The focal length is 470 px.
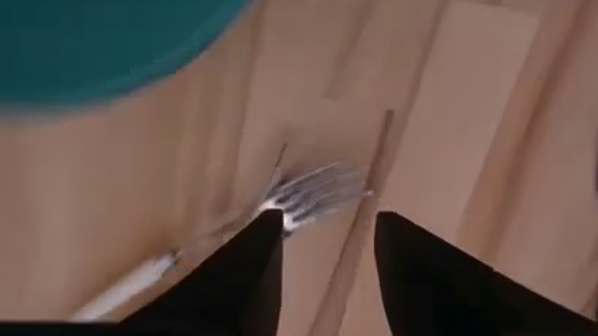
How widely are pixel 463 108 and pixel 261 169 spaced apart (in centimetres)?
9.4

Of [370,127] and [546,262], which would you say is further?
[546,262]

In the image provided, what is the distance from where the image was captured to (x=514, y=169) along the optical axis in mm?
223

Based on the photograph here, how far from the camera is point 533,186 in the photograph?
229 millimetres

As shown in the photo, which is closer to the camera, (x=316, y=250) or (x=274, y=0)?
(x=274, y=0)

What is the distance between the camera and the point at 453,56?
0.197 meters

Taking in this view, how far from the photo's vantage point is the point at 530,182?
227 millimetres

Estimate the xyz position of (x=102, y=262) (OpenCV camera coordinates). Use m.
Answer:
(-0.095, 0.045, 0.227)

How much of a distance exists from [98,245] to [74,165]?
42mm

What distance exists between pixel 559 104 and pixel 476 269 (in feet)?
0.549

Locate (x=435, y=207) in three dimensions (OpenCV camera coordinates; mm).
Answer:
(66, 19, 229)

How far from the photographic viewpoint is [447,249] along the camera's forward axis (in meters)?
0.084

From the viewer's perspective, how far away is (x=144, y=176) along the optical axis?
209 mm

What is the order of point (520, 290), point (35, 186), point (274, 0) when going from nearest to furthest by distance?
1. point (520, 290)
2. point (274, 0)
3. point (35, 186)

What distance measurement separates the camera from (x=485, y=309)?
2.49 inches

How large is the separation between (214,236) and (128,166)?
0.052 meters

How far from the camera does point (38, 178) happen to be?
0.204 meters

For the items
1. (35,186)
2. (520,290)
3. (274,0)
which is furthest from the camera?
(35,186)

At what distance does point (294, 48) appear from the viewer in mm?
190

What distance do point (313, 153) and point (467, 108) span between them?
7.1 cm

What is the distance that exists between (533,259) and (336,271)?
4.11 inches

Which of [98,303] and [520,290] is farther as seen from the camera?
[98,303]

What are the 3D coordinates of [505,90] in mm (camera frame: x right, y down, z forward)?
(91, -34, 205)
